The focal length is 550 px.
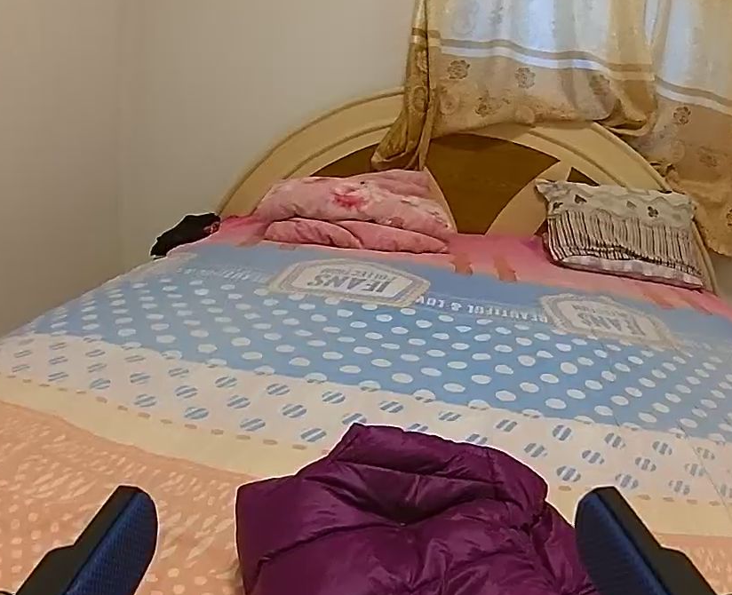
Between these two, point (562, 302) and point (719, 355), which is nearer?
point (719, 355)

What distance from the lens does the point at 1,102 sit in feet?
4.658

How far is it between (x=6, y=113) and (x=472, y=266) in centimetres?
156.9

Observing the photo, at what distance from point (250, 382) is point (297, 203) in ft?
3.100

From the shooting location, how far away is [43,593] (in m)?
0.071

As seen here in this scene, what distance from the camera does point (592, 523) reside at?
0.330 ft

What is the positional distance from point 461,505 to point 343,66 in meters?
1.891

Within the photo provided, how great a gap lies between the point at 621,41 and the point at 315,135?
1.184 m

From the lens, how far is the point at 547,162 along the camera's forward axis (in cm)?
184.0

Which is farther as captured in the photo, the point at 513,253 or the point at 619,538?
the point at 513,253

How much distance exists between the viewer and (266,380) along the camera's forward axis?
2.336 ft

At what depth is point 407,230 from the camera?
61.48 inches

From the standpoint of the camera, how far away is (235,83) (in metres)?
2.026

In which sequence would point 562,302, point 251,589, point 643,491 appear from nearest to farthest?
point 251,589
point 643,491
point 562,302

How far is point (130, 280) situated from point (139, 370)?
49.6cm

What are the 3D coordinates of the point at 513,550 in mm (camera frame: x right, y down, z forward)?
(93, 156, 306)

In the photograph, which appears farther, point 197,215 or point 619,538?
point 197,215

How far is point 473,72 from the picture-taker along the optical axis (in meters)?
1.795

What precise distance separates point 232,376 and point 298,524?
426 millimetres

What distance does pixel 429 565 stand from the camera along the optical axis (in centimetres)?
28.9

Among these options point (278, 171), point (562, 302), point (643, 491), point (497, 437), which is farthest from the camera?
point (278, 171)

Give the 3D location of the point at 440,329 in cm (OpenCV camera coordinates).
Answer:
(13.2, 5.5, 96.6)

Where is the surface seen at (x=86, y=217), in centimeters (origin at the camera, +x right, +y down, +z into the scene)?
(-112.4, -34.1, 199.8)
